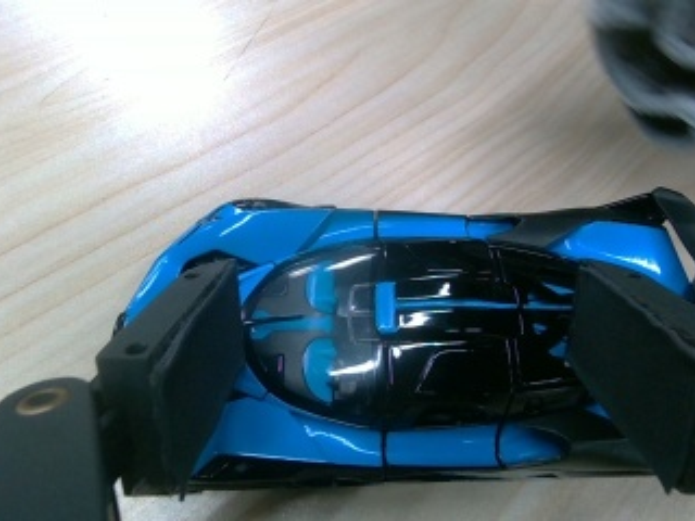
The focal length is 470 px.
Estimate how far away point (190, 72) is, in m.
0.17
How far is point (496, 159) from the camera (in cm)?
16.8
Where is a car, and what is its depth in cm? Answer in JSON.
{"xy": [407, 380], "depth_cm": 8.6}
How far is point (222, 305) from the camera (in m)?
0.08
